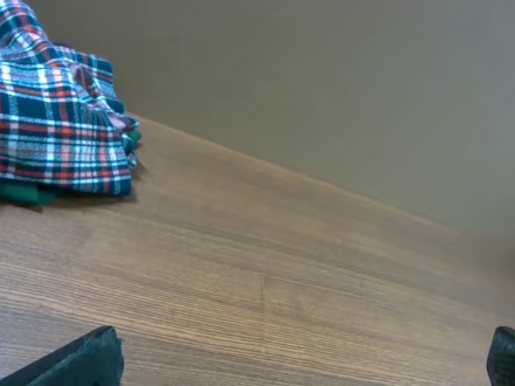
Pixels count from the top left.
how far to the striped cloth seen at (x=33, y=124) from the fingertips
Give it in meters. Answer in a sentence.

The separation between the fingertips and the striped cloth seen at (x=33, y=124) measures 0.332 m.

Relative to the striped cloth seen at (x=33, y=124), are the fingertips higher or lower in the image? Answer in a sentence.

The fingertips are lower in the image.

